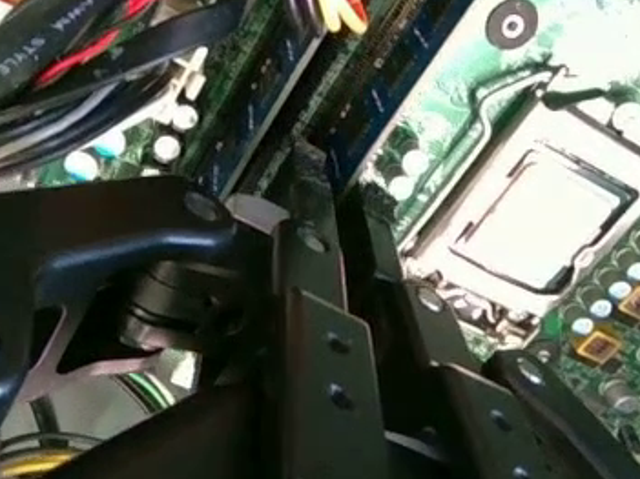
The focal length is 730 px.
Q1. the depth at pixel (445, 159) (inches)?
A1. Looks like 7.2 inches.

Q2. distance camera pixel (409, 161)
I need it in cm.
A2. Looks like 18.1 centimeters.

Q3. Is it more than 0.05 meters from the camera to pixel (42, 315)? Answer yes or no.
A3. Yes.

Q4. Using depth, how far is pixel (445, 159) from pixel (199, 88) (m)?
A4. Estimated: 0.067 meters.

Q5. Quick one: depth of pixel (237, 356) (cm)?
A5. That's 10.9 centimeters.

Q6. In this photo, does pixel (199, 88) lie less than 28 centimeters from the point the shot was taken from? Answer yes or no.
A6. Yes.

